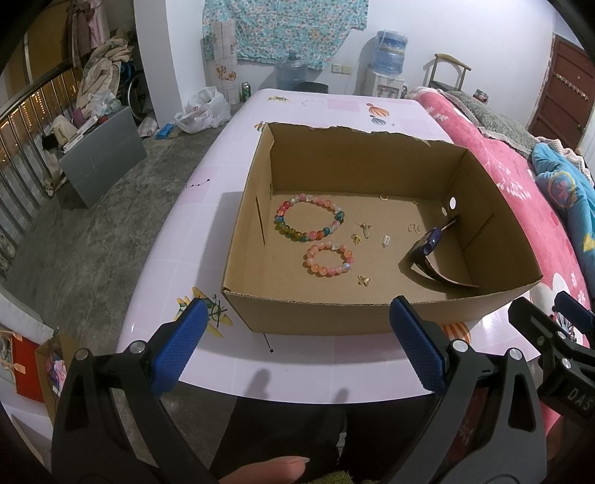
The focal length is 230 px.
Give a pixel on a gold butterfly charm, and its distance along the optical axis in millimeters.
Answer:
[364, 280], 254 millimeters

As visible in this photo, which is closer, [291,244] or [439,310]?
[439,310]

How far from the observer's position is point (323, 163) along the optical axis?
296 mm

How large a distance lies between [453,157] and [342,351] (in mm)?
304

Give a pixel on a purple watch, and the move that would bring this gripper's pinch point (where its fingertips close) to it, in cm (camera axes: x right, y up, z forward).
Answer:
(427, 246), offset (15.0, 2.4, 10.5)

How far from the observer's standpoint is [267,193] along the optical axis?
11.38 inches

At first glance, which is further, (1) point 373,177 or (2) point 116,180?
(2) point 116,180

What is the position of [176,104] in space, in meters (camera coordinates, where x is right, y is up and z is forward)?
(-0.908, 0.977, 1.309)

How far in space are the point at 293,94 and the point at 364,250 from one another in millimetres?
579

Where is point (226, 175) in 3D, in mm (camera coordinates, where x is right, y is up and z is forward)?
(-122, 102, 360)

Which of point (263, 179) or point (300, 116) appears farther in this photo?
point (300, 116)

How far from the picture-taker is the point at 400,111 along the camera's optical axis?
22.19 inches

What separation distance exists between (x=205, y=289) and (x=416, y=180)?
33.0 centimetres

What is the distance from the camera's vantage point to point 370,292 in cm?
24.6

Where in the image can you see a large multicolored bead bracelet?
[310, 218]

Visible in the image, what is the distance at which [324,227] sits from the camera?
11.68 inches

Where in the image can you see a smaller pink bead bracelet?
[329, 259]

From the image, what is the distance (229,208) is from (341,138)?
7.16 inches

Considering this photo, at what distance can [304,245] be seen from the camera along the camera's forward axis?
0.923 feet

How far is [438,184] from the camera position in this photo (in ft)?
1.02

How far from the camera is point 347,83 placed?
66.86 inches

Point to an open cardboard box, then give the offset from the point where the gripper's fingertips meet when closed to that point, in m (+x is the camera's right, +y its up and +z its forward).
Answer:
[334, 313], offset (0.024, -0.015, 0.012)
